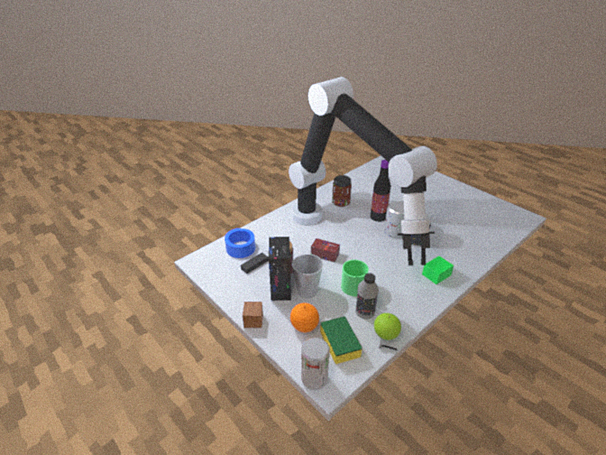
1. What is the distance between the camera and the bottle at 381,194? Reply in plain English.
Around 5.0 feet.
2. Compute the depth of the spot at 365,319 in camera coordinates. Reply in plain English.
4.1 feet or so.
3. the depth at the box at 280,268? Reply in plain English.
Its depth is about 4.0 feet.
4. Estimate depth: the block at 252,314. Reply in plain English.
Roughly 3.9 feet.
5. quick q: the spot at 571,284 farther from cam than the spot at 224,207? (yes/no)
no
